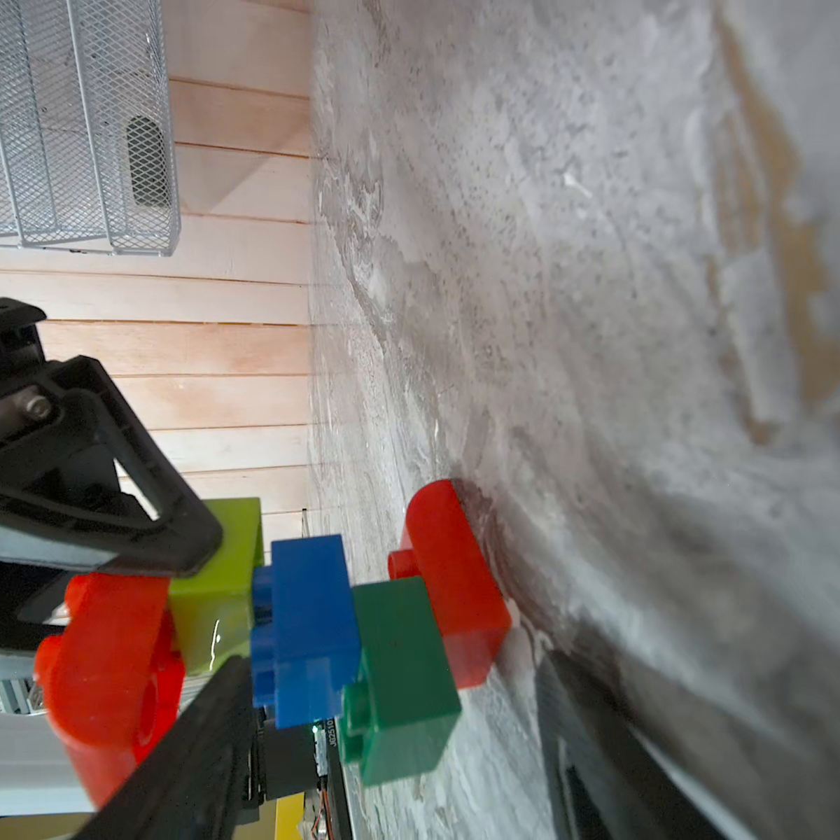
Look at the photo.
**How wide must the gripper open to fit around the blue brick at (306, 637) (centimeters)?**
~2.4 cm

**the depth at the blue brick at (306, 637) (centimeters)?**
~10.3 cm

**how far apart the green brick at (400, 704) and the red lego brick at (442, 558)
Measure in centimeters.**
~3.9 cm

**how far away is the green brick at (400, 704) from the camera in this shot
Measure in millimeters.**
~97 mm

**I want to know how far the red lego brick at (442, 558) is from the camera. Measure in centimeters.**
~12.8 cm

